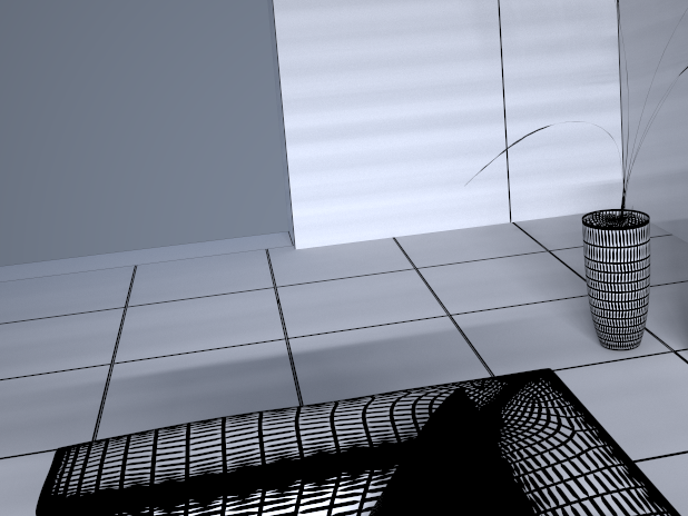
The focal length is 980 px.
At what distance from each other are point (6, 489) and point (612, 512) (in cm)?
192

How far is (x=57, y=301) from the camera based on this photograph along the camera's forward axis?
169 inches

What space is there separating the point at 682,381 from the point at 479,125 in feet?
6.61

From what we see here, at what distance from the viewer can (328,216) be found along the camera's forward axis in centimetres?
469

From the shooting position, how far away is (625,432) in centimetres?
272

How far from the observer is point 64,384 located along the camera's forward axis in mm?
3435

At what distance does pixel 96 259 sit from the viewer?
4.87 meters

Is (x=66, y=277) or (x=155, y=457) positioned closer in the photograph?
(x=155, y=457)

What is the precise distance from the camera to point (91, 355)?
3.66 m

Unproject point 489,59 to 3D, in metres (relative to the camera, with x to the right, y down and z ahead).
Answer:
(0.69, -0.94, 4.59)

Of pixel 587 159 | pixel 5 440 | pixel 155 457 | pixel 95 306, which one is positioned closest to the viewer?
pixel 155 457

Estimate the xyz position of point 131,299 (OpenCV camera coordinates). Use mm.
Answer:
(-874, 163, 4223)

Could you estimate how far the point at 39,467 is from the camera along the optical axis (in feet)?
9.47

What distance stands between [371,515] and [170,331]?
2462 mm

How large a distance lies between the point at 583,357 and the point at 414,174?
67.2 inches

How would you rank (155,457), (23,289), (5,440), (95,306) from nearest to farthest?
(155,457)
(5,440)
(95,306)
(23,289)

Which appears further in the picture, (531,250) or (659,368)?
(531,250)

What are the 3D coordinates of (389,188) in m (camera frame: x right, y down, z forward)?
(0.22, -0.33, 4.69)

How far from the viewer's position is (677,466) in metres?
2.52

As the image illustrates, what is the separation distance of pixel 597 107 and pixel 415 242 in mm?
1133

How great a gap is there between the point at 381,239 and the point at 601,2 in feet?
5.17

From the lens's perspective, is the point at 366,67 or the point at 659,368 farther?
the point at 366,67

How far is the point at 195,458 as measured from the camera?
5.39ft
